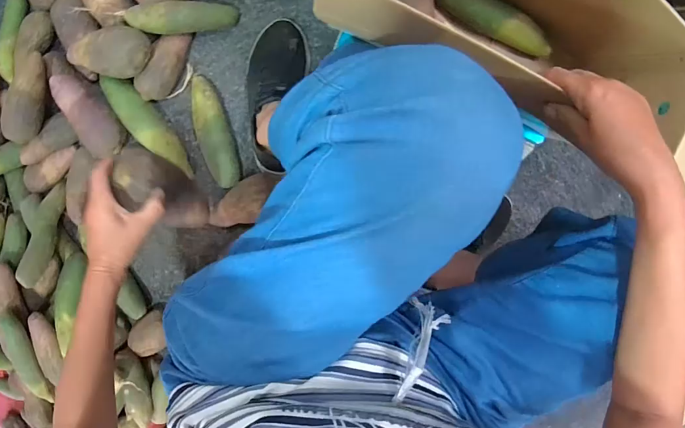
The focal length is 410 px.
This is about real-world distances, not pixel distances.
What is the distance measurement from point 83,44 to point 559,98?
62.0 cm

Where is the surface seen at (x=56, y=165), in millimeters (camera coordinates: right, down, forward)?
(-518, -101, 595)

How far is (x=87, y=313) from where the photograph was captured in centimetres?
34.0

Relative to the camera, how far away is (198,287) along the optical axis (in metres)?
0.347

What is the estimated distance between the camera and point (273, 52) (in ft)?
1.852

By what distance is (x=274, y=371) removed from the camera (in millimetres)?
314

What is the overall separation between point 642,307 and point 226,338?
33.3 cm

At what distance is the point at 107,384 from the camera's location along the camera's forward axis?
0.330m

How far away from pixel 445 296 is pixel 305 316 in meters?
0.209

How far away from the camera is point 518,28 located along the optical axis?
0.452 metres

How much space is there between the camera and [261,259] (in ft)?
0.919

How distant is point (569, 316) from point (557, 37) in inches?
14.37

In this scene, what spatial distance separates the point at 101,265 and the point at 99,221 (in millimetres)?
48

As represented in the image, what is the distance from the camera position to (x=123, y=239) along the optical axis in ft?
1.248

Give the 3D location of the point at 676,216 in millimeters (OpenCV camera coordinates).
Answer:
(233, -5, 211)

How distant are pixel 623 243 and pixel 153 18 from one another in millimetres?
616

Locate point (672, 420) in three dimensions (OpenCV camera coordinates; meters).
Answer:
(0.273, 0.162, 0.216)

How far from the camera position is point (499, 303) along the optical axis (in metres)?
0.377
